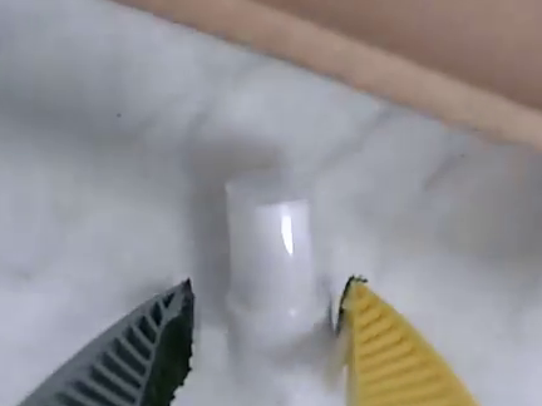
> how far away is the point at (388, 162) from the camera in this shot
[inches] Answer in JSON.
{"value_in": 5.0}
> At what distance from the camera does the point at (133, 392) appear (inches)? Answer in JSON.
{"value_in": 3.8}
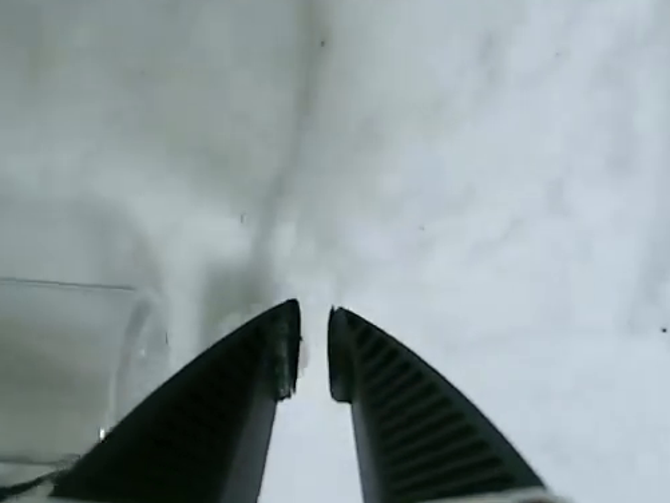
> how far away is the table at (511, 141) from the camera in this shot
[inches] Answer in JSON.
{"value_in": 4.9}
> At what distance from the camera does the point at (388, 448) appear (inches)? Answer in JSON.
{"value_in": 3.8}
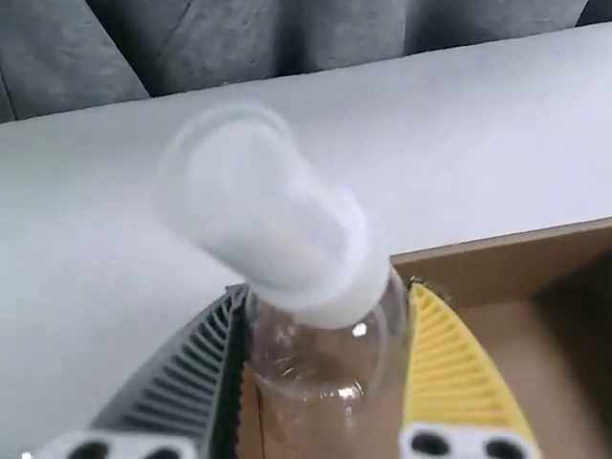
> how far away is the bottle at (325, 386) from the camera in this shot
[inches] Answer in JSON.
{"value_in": 3.9}
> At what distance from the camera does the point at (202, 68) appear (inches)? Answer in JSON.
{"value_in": 11.5}
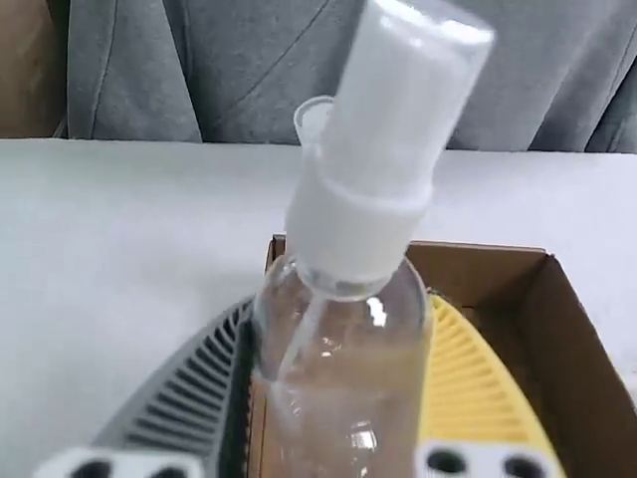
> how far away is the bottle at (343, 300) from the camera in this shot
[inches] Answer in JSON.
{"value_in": 3.6}
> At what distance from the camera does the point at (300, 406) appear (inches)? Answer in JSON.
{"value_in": 4.2}
